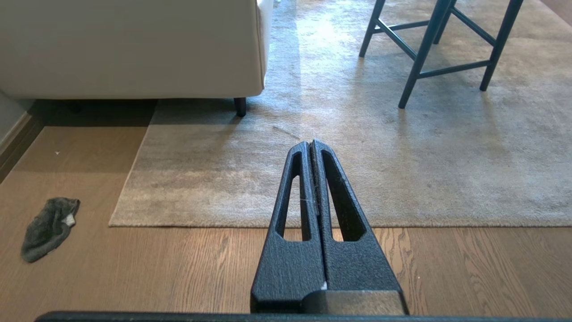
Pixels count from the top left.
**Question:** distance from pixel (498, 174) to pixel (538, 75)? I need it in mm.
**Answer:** 655 mm.

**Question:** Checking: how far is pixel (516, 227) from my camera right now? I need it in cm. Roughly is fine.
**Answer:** 81 cm.

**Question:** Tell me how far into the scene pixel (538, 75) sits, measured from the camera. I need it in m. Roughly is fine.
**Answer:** 1.22 m.

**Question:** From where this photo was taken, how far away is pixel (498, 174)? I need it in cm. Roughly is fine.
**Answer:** 91 cm.

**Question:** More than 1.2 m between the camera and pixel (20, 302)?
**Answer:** No.

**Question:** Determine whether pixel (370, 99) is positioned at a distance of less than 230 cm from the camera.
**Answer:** Yes.

